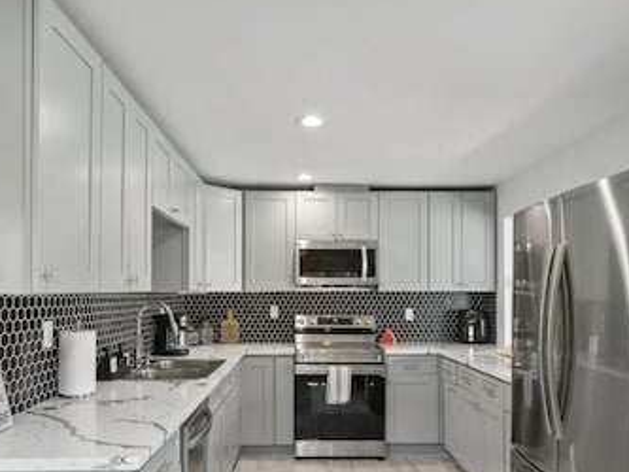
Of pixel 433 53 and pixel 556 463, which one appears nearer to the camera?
pixel 556 463

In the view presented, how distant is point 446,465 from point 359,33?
11.5ft

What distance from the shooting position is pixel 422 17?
80.4 inches

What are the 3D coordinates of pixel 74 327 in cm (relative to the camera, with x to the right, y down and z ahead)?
(-122, 47, 268)

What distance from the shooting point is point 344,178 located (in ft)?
15.6

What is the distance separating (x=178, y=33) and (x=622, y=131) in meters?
2.43

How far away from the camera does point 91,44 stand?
7.29ft

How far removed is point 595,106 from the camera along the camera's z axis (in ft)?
9.73

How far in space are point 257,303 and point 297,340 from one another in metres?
0.59

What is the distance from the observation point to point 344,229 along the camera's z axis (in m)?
4.98

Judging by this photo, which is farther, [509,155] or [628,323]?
[509,155]

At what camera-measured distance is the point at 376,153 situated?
12.8 feet

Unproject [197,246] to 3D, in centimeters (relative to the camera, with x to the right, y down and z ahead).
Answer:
(-95, 10, 437)

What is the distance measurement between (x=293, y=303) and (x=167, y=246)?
57.3 inches

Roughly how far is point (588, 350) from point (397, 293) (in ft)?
11.2

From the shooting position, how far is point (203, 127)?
3292 millimetres

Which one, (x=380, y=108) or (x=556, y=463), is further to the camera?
(x=380, y=108)

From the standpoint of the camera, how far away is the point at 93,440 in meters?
1.62

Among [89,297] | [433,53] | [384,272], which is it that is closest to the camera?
[433,53]

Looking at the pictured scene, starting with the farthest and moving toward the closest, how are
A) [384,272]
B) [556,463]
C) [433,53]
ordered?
[384,272] → [433,53] → [556,463]

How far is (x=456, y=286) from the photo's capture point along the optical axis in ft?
16.3

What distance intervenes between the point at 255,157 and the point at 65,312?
1868mm

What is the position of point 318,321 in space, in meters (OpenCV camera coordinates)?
(0.03, 0.83, 5.07)
